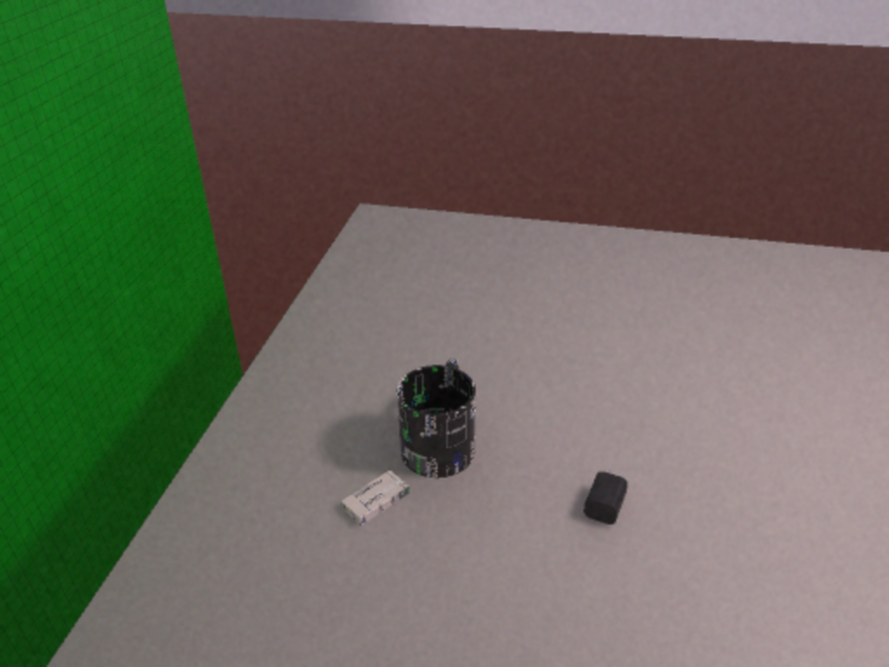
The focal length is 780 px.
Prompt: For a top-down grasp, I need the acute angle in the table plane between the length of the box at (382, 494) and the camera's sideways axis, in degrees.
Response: around 42°

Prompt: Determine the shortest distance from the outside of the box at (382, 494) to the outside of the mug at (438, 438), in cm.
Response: around 2.0 centimeters

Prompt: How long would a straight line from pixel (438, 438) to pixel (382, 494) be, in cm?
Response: around 7.2 centimeters

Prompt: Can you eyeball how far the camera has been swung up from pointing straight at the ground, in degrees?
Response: around 54°

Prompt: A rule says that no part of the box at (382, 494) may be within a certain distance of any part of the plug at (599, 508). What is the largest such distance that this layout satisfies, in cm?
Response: around 16.0 centimeters

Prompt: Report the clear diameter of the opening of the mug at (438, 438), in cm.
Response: around 6.8 centimeters

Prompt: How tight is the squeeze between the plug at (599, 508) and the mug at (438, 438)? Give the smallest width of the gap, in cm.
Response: around 11.8 centimeters

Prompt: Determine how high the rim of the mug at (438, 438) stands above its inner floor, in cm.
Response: around 7.6 centimeters

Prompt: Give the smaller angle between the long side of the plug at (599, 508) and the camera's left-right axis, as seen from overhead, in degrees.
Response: around 65°

